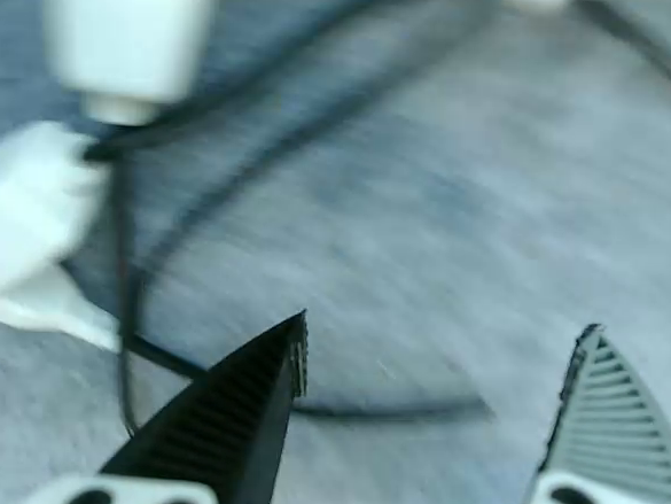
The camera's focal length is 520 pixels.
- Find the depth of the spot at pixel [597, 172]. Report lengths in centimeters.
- In this image, the depth of the spot at pixel [597, 172] is roughly 14.4 centimeters.
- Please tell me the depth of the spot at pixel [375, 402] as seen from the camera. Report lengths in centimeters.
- From the lens, the spot at pixel [375, 402] is about 18.5 centimeters away.
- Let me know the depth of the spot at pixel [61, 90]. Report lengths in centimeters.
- In camera coordinates, the spot at pixel [61, 90] has a depth of 13.1 centimeters.
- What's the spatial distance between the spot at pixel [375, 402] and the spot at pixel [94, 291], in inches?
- Measured in 3D, the distance from the spot at pixel [375, 402] to the spot at pixel [94, 291] is 4.0 inches.
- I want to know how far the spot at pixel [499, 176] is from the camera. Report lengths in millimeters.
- The range from the camera to the spot at pixel [499, 176] is 144 millimeters.
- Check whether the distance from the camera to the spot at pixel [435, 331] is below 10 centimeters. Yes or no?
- No
